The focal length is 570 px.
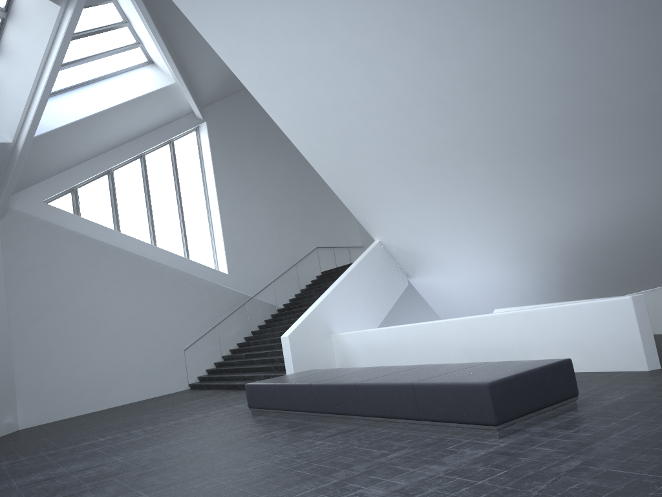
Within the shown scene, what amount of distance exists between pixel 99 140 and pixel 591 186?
1378 centimetres

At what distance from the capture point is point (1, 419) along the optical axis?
14.0 metres

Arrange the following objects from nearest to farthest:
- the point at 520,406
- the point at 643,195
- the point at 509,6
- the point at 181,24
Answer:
the point at 520,406 < the point at 509,6 < the point at 643,195 < the point at 181,24

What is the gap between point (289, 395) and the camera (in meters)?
9.19

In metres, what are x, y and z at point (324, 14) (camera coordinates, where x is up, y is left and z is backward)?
(4.23, 0.12, -10.37)

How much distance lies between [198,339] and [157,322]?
5.36ft

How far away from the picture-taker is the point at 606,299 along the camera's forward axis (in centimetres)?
870

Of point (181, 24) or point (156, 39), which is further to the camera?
point (181, 24)

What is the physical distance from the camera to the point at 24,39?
497 inches

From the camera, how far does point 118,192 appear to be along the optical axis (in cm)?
1894

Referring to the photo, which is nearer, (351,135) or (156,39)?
(351,135)

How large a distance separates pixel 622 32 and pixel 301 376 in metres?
7.13

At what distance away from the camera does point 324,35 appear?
35.7 feet

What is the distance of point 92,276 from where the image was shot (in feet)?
55.8

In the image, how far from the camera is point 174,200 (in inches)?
811

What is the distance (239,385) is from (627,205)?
34.1 feet

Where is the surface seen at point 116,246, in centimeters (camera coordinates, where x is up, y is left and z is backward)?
(7, 667, -1779)

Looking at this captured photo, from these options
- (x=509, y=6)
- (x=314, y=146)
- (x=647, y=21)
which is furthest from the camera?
(x=314, y=146)

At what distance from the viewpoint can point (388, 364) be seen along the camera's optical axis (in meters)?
13.0

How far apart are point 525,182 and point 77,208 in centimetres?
1318

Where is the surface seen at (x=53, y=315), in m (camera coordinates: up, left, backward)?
(-1.86, 7.70, -15.94)

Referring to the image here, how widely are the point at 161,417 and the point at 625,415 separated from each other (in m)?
9.50

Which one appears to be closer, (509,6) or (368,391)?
(368,391)
